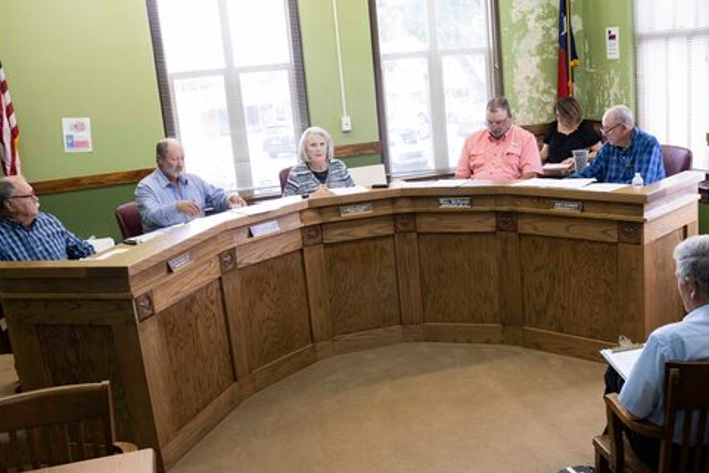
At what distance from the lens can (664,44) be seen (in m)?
6.54

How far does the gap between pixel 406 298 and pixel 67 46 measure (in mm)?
3427

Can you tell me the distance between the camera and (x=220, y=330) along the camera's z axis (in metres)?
4.47

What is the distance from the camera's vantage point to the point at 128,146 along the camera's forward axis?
691cm

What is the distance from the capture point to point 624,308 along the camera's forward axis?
174 inches

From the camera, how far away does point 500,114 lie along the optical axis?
18.8 feet

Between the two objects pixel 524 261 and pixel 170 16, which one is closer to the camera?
pixel 524 261

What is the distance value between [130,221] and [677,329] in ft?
12.5

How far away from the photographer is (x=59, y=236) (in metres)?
4.62

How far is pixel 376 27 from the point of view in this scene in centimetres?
716

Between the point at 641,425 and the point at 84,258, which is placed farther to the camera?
the point at 84,258

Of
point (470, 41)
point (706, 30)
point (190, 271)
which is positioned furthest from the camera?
point (470, 41)

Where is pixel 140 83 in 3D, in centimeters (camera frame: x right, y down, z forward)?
(-166, -119, 686)

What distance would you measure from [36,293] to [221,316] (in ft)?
3.15

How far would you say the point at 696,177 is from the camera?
4.62m

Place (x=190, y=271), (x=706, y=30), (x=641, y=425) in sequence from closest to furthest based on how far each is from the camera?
(x=641, y=425)
(x=190, y=271)
(x=706, y=30)

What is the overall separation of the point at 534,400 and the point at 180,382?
1792 mm

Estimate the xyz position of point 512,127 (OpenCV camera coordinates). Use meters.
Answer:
(1.12, -0.77, 5.90)

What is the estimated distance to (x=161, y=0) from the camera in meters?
6.84

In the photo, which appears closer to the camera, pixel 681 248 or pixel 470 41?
pixel 681 248

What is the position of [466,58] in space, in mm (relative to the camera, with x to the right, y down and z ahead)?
(995, -1568, 7429)

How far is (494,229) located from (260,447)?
6.20ft

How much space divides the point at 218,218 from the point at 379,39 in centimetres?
326
